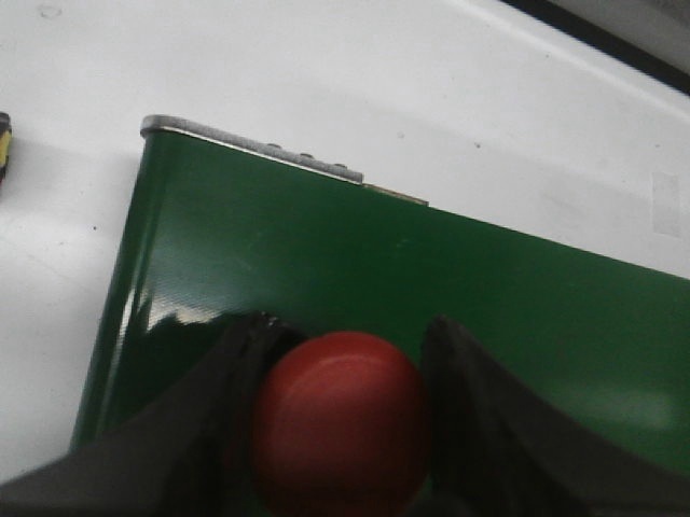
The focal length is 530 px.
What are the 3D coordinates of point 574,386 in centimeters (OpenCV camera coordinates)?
(10.3, 6.8, 24.0)

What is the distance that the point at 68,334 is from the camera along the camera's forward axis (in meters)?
0.220

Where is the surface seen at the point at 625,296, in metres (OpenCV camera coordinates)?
(0.138, 0.030, 0.262)

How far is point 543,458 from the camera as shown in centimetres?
6.9

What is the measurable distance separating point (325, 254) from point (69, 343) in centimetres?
11.5

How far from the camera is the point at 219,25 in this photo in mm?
269

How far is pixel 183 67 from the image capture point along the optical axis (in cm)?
25.8

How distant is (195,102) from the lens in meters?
0.257

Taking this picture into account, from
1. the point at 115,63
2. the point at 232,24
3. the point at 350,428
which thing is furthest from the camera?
the point at 232,24

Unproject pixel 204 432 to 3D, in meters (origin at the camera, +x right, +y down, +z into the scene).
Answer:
(-0.020, 0.028, 0.076)

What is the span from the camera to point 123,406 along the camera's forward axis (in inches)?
6.38

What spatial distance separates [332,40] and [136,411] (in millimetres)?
217

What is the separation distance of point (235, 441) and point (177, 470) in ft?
0.103

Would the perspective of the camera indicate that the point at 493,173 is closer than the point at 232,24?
No

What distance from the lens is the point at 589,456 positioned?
0.070 m

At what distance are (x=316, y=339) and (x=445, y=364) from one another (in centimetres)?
2.8

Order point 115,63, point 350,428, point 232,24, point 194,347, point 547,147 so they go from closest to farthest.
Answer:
1. point 350,428
2. point 194,347
3. point 115,63
4. point 232,24
5. point 547,147

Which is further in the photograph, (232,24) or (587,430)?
(232,24)

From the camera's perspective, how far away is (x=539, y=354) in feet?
0.769

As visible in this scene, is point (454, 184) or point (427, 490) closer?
point (427, 490)

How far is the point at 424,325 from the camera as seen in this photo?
212 millimetres

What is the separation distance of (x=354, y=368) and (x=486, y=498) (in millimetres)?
36

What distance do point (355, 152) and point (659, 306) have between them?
0.576 feet
